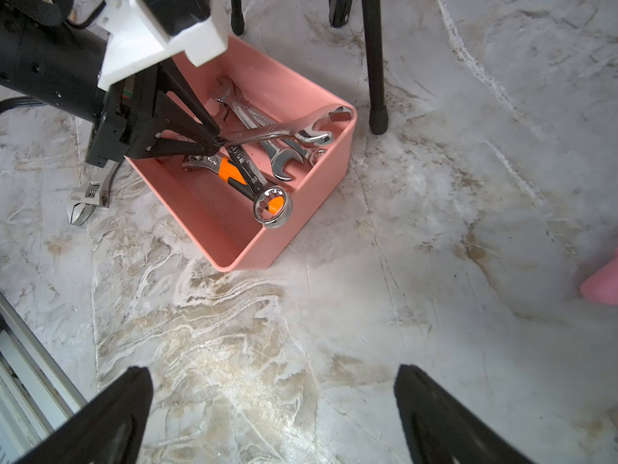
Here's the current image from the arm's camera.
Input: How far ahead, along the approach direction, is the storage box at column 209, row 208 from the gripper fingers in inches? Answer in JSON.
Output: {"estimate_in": 8.9}
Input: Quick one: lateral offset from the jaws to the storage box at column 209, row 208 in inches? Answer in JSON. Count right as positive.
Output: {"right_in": -3.2}
